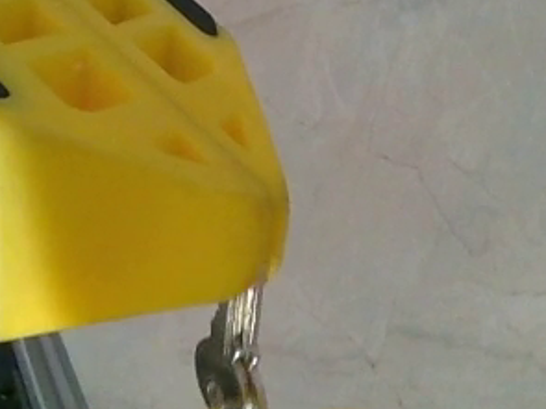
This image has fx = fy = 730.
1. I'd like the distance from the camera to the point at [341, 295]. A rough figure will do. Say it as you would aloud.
Thirty-seven centimetres.
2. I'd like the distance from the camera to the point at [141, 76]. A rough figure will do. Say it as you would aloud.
Nine centimetres.
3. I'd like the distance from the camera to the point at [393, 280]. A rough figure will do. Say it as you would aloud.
Thirty-six centimetres.
